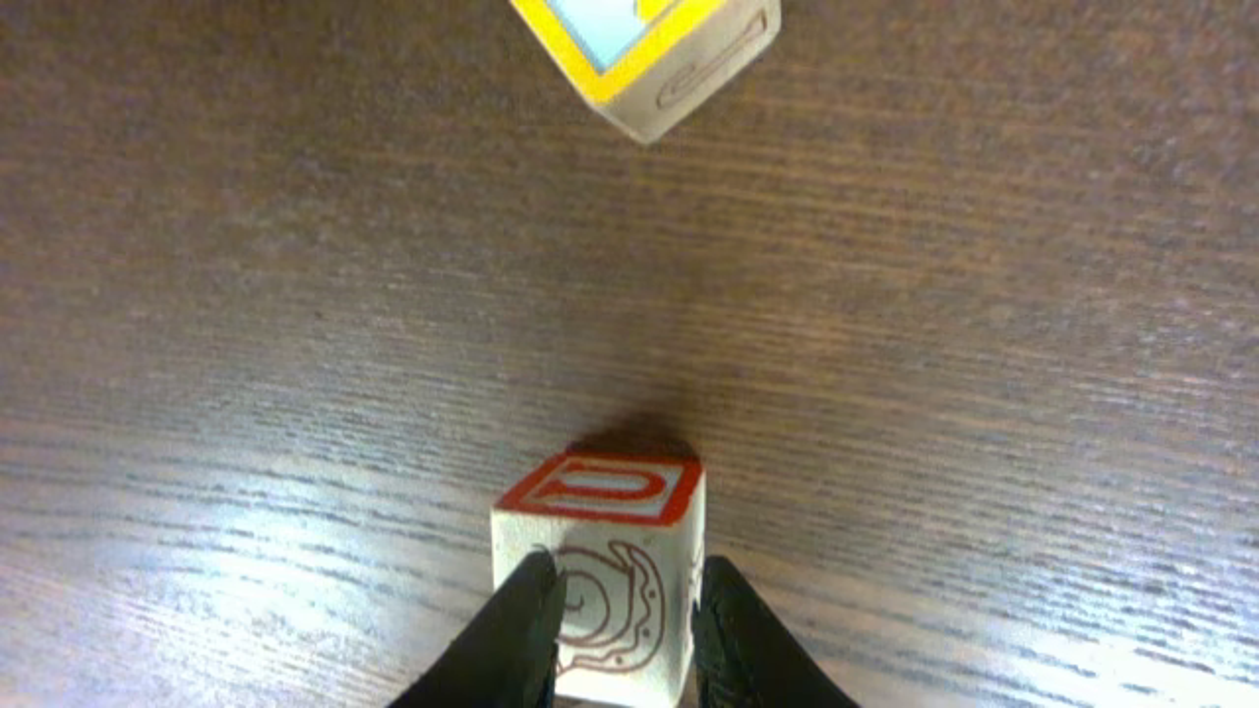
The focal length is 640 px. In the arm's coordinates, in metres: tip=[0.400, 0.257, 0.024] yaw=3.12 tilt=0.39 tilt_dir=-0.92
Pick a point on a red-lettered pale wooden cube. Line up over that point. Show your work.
Red-lettered pale wooden cube: at (604, 510)
Going straight down, the gripper lands at: (622, 585)
Gap right in the picture ≈ -0.004 m
Gap up in the picture ≈ 0.010 m
Picture right, in the arm's axes = (cos(yaw), sin(yaw)) = (cos(3.12), sin(3.12)) = (-1.000, 0.022)
Picture up, in the arm's axes = (-sin(yaw), cos(yaw)) = (-0.022, -1.000)
Move = gap right × picture right + gap up × picture up = -0.004 × (-1.000, 0.022) + 0.010 × (-0.022, -1.000) = (0.004, -0.010) m
New position = tip + move = (0.400, 0.257) + (0.004, -0.010) = (0.404, 0.247) m
Distance to move = √(0.004² + (-0.010)²) = 0.011 m
Already lined up (within 0.02 m)? 0.011 < 0.02, so yes
